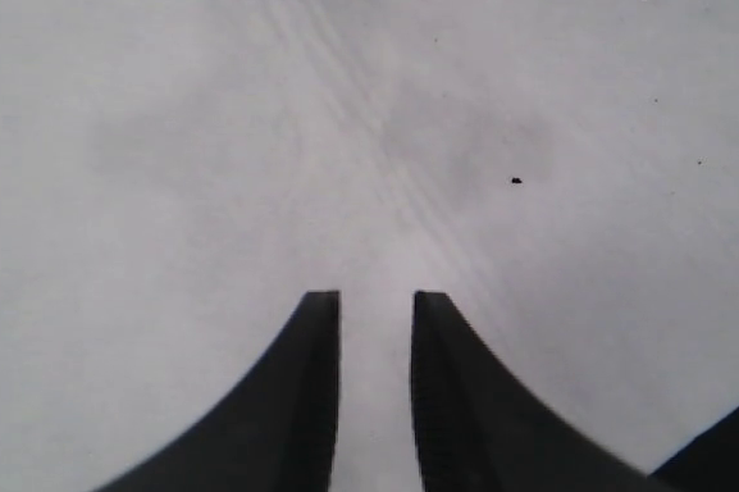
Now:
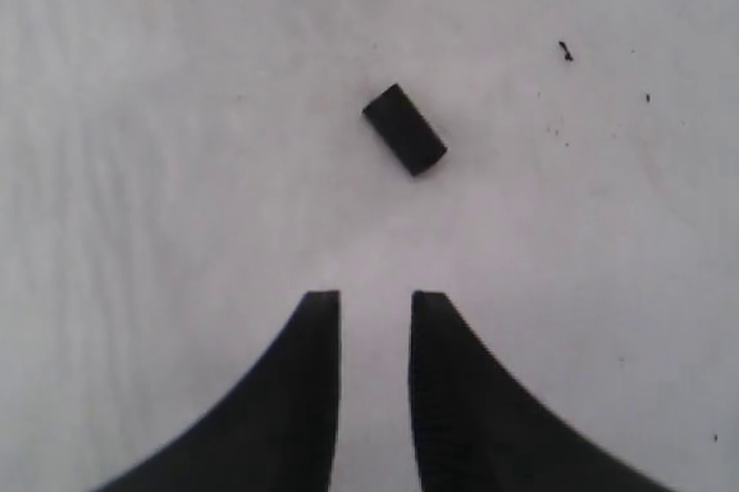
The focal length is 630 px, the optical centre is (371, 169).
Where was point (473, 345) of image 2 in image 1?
on the gripper
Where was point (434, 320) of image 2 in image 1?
on the gripper
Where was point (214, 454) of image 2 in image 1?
on the gripper
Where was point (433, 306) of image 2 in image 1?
on the gripper
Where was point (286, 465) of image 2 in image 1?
on the gripper
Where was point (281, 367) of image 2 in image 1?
on the gripper
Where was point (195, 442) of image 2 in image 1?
on the gripper
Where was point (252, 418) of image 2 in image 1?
on the gripper
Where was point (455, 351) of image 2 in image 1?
on the gripper
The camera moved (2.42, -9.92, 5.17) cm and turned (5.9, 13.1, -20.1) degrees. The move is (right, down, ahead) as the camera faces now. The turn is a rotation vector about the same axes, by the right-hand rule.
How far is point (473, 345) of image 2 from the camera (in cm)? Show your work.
Same point in image 1: it moves with the camera, so can't triangulate
Depth: about 9.5 cm
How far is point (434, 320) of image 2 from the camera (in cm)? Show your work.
Same point in image 1: it moves with the camera, so can't triangulate
Depth: about 10.2 cm
